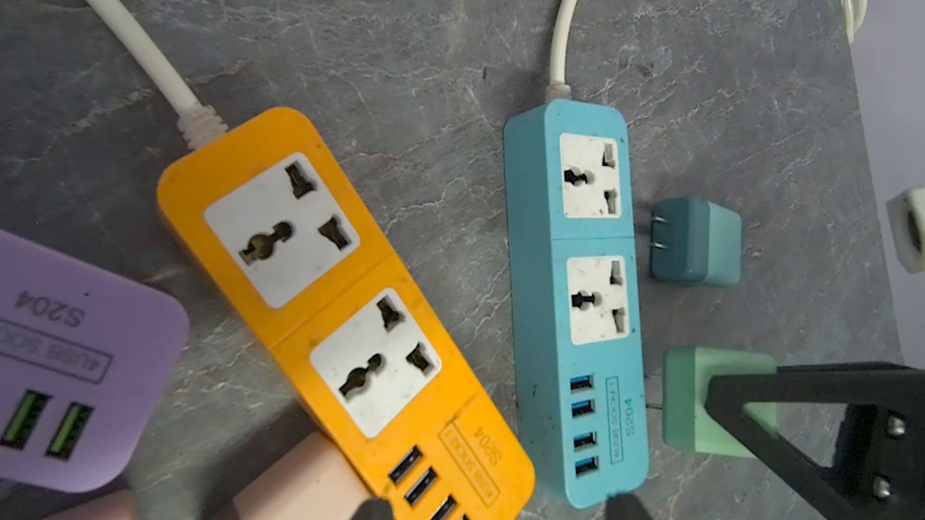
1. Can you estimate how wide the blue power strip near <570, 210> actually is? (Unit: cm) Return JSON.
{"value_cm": 5.7}
